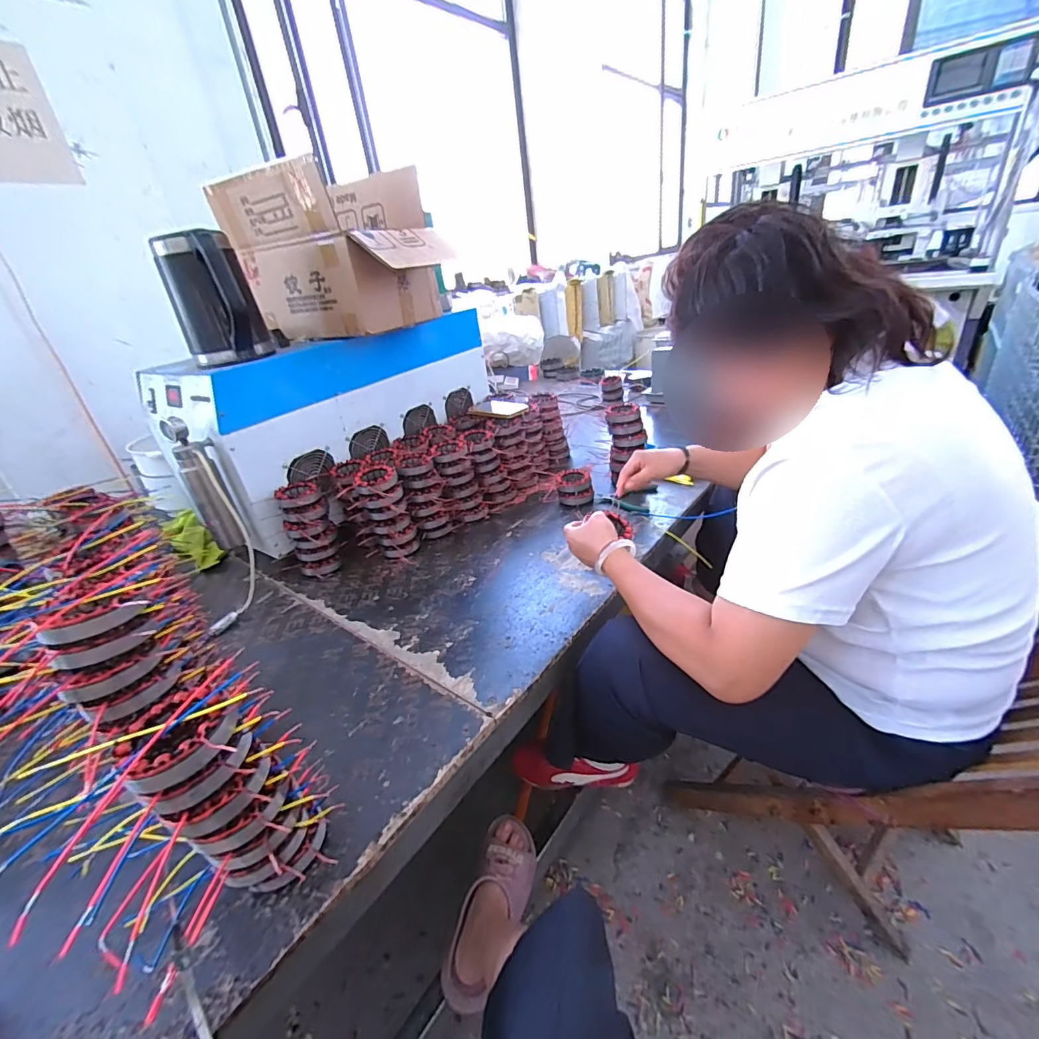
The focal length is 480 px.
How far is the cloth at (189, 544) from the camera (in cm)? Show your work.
Opposite edges: (174, 515), (212, 568)
True size ≈ 15.4 cm
Size in the image = sqrt((212 - 174)^2 + (568 - 515)^2) = 65 px
Distance = focal length * true size / size in the image = 480 * 15.4 / 65 = 113.7 cm
